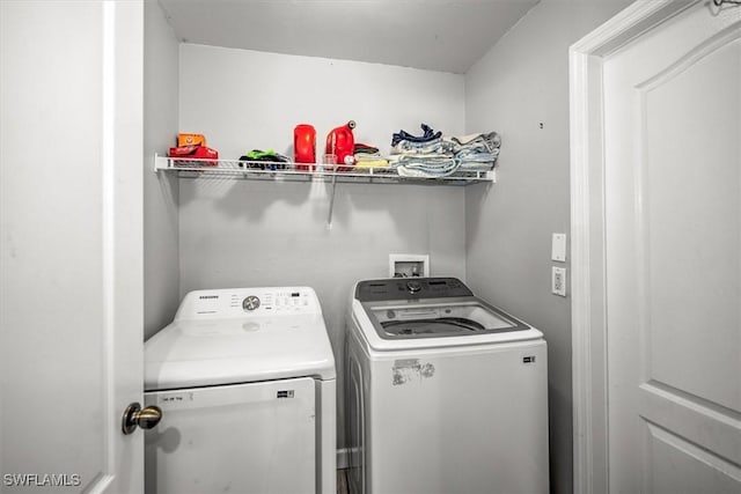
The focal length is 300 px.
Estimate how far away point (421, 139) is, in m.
1.720
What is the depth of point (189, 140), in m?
1.520
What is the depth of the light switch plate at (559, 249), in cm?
129.8
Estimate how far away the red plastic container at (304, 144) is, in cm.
155.6
